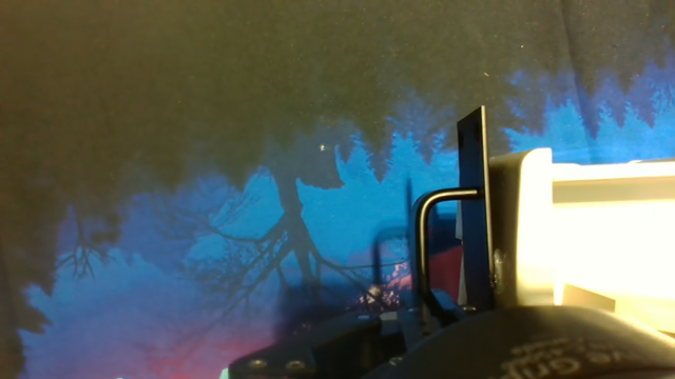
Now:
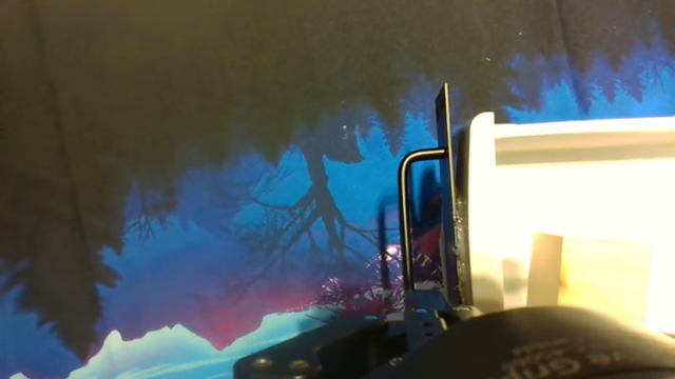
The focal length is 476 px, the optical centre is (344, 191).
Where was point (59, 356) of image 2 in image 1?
out of view
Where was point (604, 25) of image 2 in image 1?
[614, 41]
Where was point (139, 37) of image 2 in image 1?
[80, 35]
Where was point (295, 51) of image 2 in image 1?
[267, 57]
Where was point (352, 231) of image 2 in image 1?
[330, 268]
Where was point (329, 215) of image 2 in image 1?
[303, 249]
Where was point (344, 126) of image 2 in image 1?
[321, 146]
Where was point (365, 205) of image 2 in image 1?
[345, 238]
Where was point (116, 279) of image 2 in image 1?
[44, 324]
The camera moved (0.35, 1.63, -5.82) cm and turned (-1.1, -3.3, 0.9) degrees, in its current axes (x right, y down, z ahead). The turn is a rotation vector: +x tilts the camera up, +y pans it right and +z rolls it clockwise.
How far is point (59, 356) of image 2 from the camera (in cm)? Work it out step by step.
In image 1: out of view, so can't triangulate
Depth ≈ 42.2 cm
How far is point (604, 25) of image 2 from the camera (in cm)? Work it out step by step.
In image 1: (614, 41)
Lens distortion: small
Without the rotation = (614, 41) rotated by (1.1, 3.3, -0.9) degrees = (651, 21)
Parallax in x = 651 - 604 = 47 px
Pixels from centre = 651 - 344 = 307 px
Depth = (focal length × move right - pixels from centre × move ahead) / parallax = (476 × 0.35 - 307 × (-5.82)) / 47 = (166.6 - (-1786.74)) / 47 = 1953.34 / 47 = 41.6 cm
